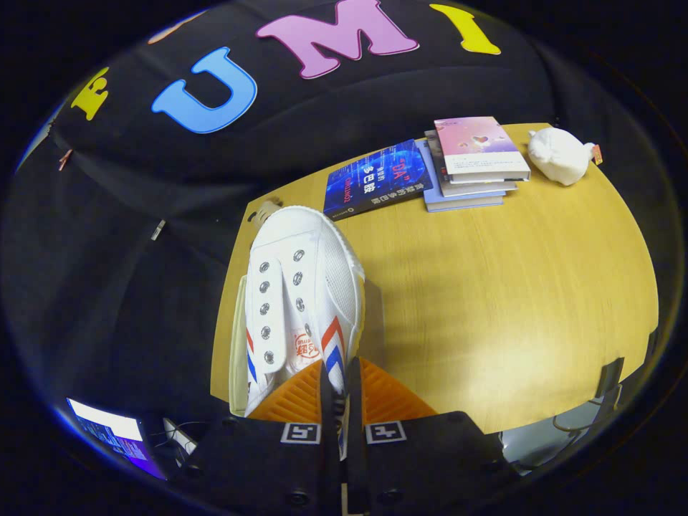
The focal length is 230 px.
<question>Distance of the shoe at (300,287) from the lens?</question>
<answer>Around 152 millimeters.</answer>
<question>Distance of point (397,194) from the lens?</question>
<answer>Around 483 millimeters.</answer>
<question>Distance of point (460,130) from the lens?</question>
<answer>Around 421 millimeters.</answer>
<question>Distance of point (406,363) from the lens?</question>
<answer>Around 345 millimeters.</answer>
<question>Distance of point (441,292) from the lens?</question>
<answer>Around 380 millimeters.</answer>
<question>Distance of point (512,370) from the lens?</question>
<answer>Around 248 millimeters.</answer>
